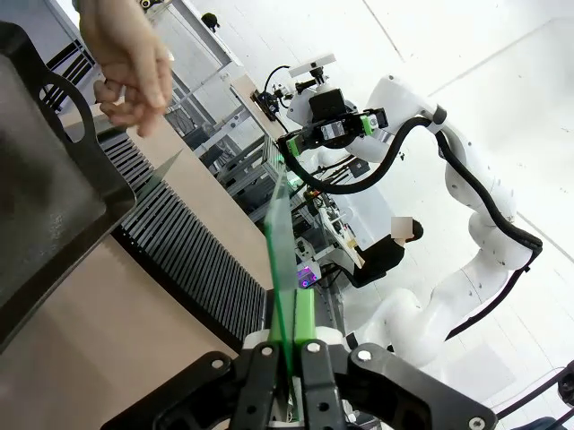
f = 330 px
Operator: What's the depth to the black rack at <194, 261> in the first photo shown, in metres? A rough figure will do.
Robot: approx. 0.5 m
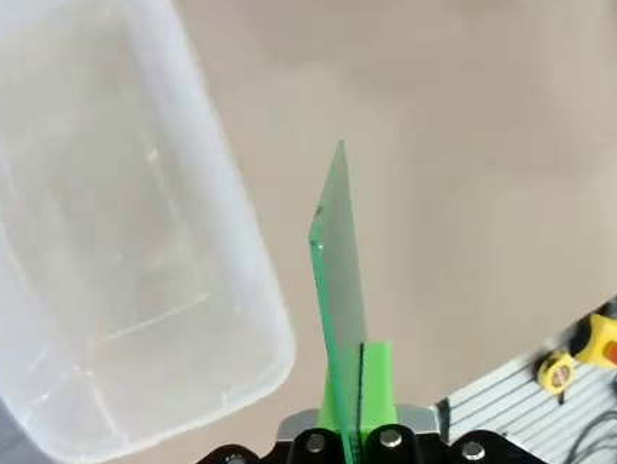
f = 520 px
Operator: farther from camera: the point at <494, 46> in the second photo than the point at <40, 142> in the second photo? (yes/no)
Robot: yes
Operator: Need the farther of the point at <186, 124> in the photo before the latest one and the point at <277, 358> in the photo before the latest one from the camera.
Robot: the point at <186, 124> in the photo before the latest one
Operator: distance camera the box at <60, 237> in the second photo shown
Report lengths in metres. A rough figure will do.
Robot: approx. 0.4 m
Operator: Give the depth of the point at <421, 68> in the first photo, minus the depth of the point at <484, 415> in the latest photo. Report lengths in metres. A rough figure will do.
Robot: 2.8 m
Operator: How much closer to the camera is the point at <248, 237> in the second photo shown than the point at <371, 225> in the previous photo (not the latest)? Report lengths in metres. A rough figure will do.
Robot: 2.2 m
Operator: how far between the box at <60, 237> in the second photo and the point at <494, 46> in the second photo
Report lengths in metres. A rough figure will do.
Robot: approx. 0.4 m
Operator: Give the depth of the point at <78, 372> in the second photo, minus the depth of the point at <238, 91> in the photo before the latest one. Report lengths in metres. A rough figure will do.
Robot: -1.6 m
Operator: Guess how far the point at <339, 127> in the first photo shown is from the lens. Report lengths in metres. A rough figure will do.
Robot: approx. 0.5 m
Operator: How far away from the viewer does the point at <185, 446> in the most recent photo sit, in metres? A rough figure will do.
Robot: approx. 0.5 m
